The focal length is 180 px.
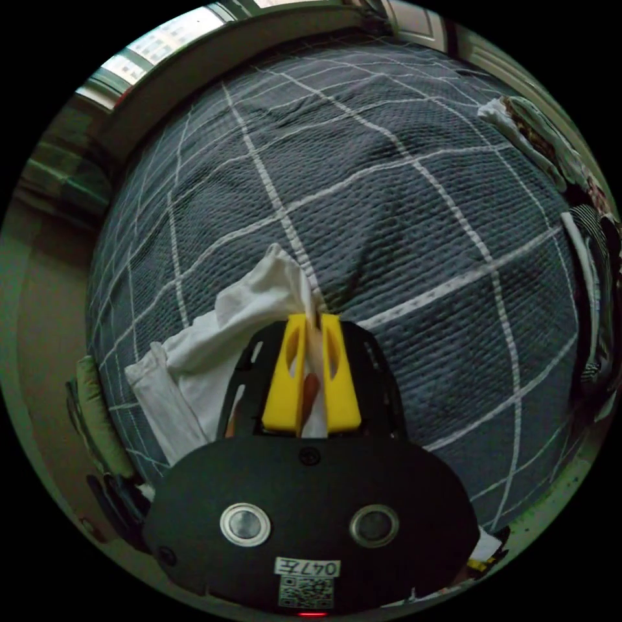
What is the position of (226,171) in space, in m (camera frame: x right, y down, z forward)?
(-0.147, -0.243, 0.229)

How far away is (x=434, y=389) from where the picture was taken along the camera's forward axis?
0.150 metres

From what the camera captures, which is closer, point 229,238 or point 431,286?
point 431,286

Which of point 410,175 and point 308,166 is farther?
point 308,166

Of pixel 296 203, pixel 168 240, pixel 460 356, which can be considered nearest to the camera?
pixel 460 356

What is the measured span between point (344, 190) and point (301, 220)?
0.063 m

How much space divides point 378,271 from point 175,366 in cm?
29.0

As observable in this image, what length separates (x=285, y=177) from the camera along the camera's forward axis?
20.6 centimetres

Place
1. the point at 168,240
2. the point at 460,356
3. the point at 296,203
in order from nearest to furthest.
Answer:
1. the point at 460,356
2. the point at 296,203
3. the point at 168,240

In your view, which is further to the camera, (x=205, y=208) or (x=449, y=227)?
(x=205, y=208)

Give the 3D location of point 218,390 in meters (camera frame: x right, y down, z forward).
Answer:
(-0.120, 0.095, 0.202)

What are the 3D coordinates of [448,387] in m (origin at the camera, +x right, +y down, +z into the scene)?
(0.137, 0.073, 0.146)

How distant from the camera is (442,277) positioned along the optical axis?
6.06 inches

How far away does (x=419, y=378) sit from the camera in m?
0.155

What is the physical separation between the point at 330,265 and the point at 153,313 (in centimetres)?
30.6

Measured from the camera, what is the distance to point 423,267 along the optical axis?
0.160 metres

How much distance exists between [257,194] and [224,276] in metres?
0.124

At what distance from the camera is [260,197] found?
21.2cm

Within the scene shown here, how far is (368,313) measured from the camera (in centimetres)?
17.2

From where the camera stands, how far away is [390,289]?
6.68 inches

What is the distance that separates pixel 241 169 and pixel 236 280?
197 mm

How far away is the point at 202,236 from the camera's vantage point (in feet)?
0.736

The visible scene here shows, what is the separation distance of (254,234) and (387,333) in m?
0.192
